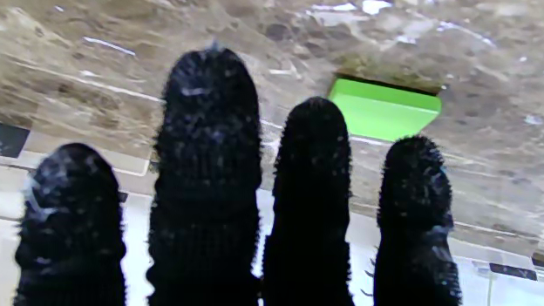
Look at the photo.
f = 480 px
Of pixel column 102, row 183 and pixel column 95, row 65, the one farther from the camera is pixel column 95, row 65.
The range from the camera to pixel column 411, row 91 is 223 mm.
Seen from the camera, pixel column 205, row 221 lies at a depth of 81 mm.
From the viewpoint of this photo, pixel column 232, row 185 is 84 mm away.
In the depth comparison of pixel column 51, row 133 and pixel column 246, row 111, the closer one is pixel column 246, row 111.
Taking depth into account, pixel column 232, row 185 and pixel column 205, row 221 are 8 mm apart.
From pixel column 246, row 111 to pixel column 51, row 133 it is 380 mm.
